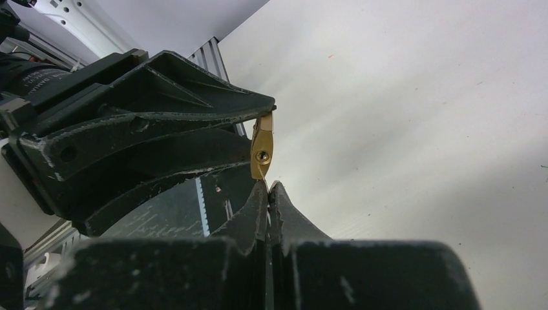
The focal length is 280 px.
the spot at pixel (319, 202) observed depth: 39.6cm.
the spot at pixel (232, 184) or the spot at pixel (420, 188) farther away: The spot at pixel (232, 184).
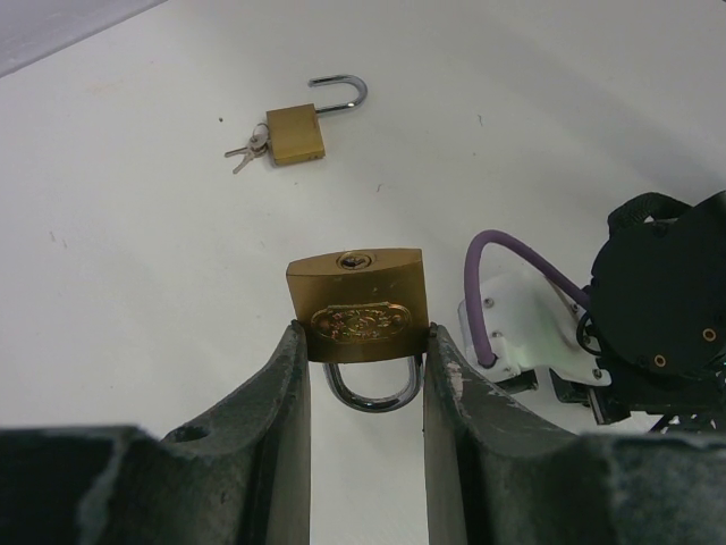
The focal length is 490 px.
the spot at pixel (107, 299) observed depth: 43.3cm.
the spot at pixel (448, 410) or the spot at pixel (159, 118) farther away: The spot at pixel (159, 118).
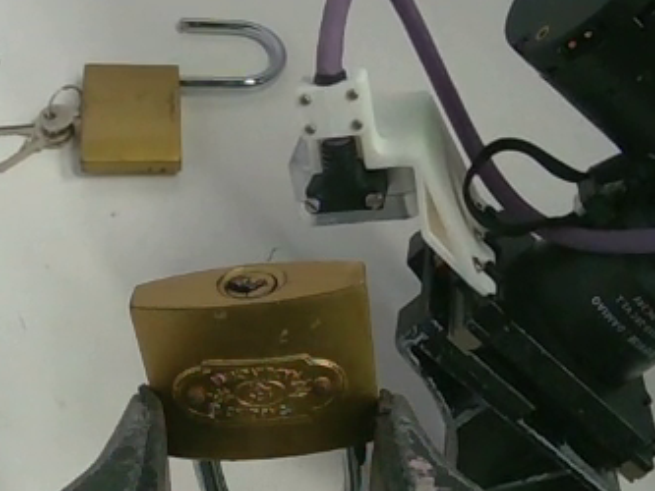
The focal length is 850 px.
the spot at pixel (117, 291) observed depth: 39.7cm.
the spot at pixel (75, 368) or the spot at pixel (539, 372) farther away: The spot at pixel (75, 368).
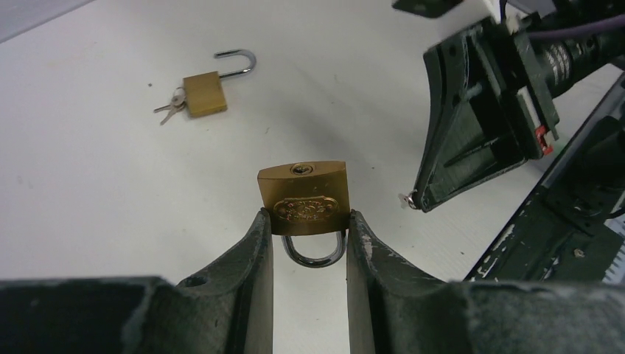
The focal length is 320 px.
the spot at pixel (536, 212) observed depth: 40.4cm.
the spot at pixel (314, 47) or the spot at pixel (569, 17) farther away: The spot at pixel (314, 47).
